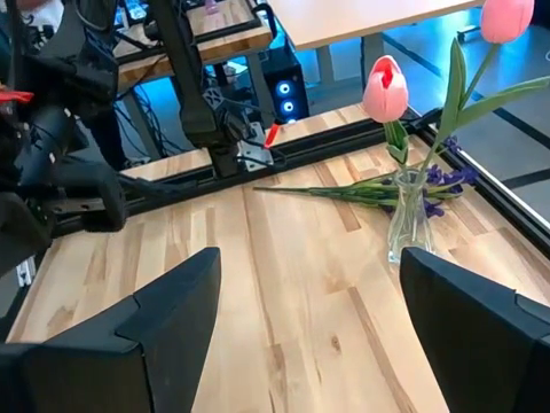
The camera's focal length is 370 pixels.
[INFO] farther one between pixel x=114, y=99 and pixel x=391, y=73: pixel x=114, y=99
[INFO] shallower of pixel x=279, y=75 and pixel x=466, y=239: pixel x=466, y=239
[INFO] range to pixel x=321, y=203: 61.7 centimetres
